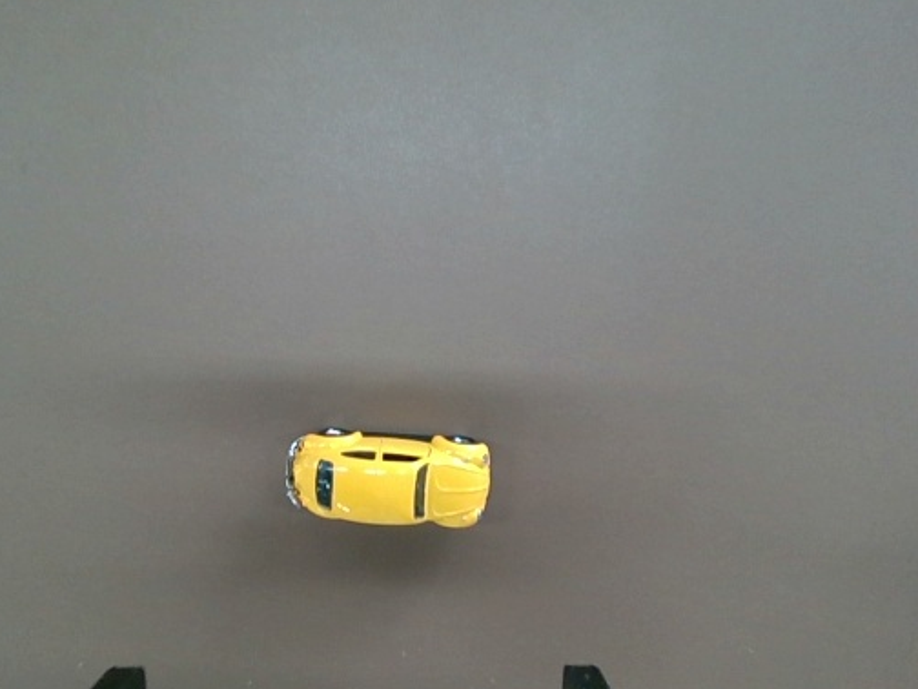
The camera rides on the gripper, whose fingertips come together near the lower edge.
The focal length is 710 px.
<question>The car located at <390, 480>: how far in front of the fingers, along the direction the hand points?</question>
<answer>About 19.8 centimeters.</answer>
